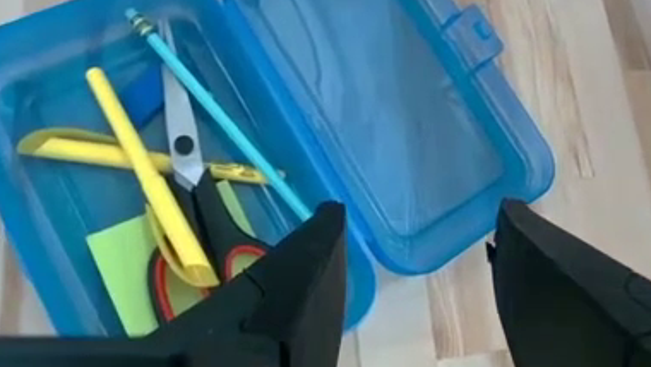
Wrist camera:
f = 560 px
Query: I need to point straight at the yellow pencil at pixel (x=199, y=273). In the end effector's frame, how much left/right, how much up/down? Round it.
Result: The gripper should go 9 cm to the left and 10 cm down.
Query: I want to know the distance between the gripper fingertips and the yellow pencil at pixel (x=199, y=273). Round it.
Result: Distance is 19 cm.
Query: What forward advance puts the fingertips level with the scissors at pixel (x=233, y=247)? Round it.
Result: Something like 15 cm.
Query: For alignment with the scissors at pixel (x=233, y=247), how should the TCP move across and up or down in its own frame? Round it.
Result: The sideways and vertical offset from the gripper's axis to the scissors at pixel (x=233, y=247) is 8 cm to the left and 10 cm down.
